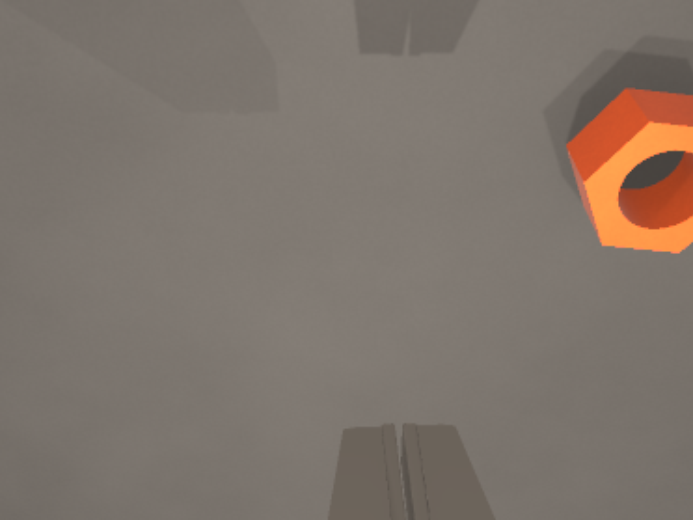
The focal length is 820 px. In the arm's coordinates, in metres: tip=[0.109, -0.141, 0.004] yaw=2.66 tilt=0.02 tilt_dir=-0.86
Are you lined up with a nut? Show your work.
Nut: at (669, 198)
Where the gripper would land: (377, 224)
Gap right in the image ≈ 0.055 m
Gap up in the image ≈ 0.009 m
Image right, in the arm's axes = (cos(yaw), sin(yaw)) = (cos(2.66), sin(2.66)) = (-0.886, 0.463)
Image up, in the arm's axes = (-sin(yaw), cos(yaw)) = (-0.463, -0.886)
Move = gap right × image right + gap up × image up = 0.055 × (-0.886, 0.463) + 0.009 × (-0.463, -0.886) = (-0.053, 0.017) m
Target = tip + move = (0.109, -0.141) + (-0.053, 0.017) = (0.056, -0.124) m
Distance to move = √((-0.053)² + 0.017²) = 0.056 m
Lined up (within 0.02 m)? 0.056 ≥ 0.02, so no
